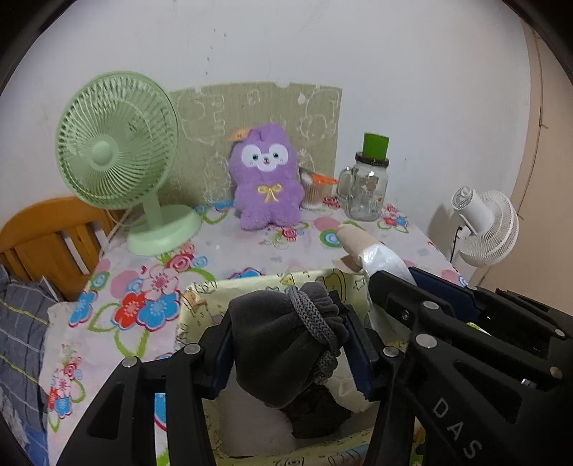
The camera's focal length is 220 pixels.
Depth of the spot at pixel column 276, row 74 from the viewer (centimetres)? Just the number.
35.9
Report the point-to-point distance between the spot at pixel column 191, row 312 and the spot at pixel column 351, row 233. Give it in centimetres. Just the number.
13.7
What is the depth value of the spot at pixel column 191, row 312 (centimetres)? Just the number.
16.1
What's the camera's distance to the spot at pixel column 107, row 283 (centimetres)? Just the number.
28.6
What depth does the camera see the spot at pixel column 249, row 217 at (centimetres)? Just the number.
40.3
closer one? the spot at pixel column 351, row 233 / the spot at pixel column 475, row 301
spot at pixel column 475, row 301
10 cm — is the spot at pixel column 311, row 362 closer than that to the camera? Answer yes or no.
yes
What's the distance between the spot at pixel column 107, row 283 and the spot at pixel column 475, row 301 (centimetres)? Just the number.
46.0
